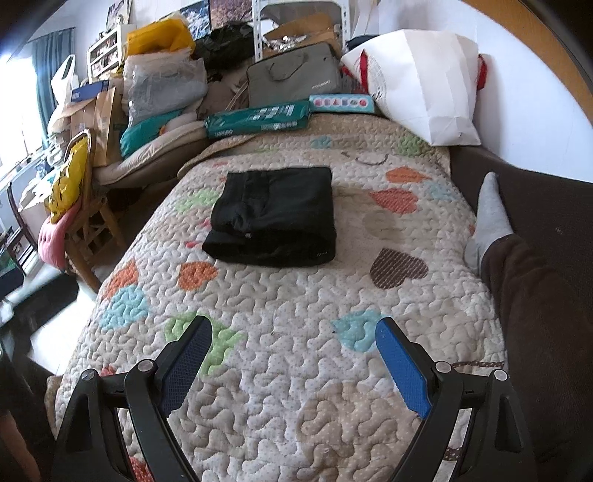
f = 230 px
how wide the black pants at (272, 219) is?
Approximately 16.5 centimetres
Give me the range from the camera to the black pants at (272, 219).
Approximately 26.8 centimetres
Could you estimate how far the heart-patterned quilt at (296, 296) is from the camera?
Approximately 26.4 centimetres
